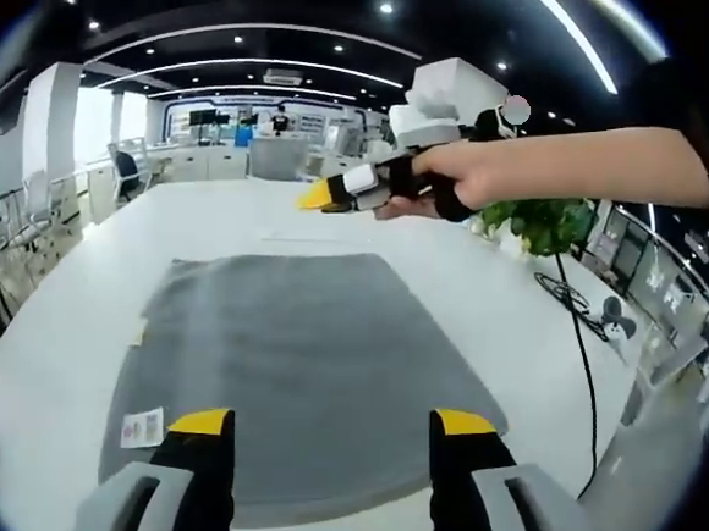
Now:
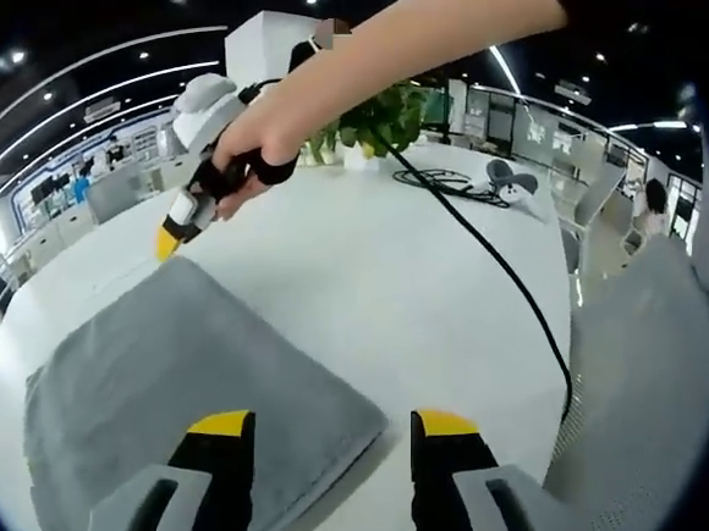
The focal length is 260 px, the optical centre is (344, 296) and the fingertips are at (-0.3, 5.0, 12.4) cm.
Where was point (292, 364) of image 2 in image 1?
[460, 372]
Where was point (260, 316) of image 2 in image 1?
[441, 330]
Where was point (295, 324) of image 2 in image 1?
[459, 346]
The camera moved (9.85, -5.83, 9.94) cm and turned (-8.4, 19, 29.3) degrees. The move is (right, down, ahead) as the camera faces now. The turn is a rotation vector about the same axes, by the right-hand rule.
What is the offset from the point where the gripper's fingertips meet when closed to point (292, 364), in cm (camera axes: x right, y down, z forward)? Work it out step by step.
Same point in image 1: (460, 372)
Lens distortion: too large to triangulate
Depth by eye ≈ 20.0 cm
Right of the camera ≈ -4.1 cm
Down from the camera ≈ 5.4 cm
From the fingertips = (right, down, depth) − fingertips = (-4.1, 5.4, 20.0) − (-0.3, 5.0, 12.4) = (-3.8, 0.4, 7.6) cm
Is that point where the fingertips would close? no
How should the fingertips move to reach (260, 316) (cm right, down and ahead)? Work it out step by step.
Same point in image 1: (441, 330)
Lens distortion: too large to triangulate
Depth by eye ≈ 24.3 cm
Right of the camera ≈ -8.1 cm
Down from the camera ≈ 2.0 cm
From the fingertips = (right, down, depth) − fingertips = (-8.1, 2.0, 24.3) − (-0.3, 5.0, 12.4) = (-7.8, -3.0, 11.9) cm
Is that point where the fingertips would close? no
